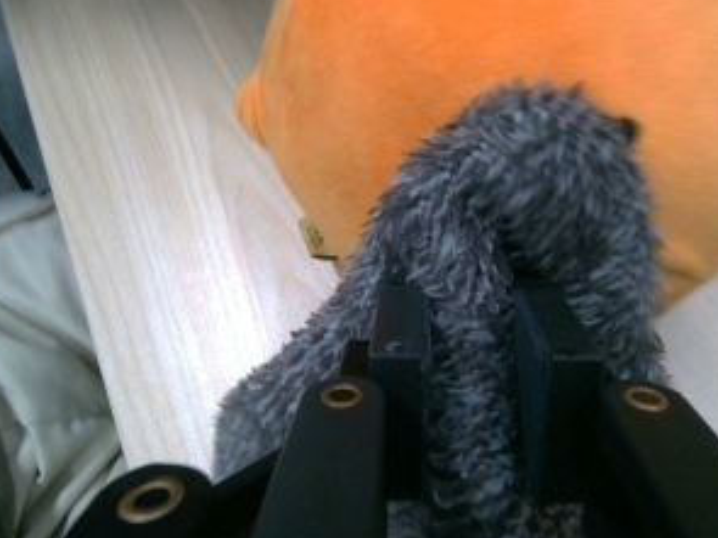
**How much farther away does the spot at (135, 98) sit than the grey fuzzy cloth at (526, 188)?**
14.8 centimetres

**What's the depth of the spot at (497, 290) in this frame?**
8.7 centimetres

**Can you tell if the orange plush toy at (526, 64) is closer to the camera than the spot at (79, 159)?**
Yep

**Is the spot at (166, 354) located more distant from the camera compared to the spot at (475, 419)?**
Yep

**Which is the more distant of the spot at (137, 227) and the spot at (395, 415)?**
The spot at (137, 227)

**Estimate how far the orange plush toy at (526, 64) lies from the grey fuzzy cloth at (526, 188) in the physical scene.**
4.7 centimetres

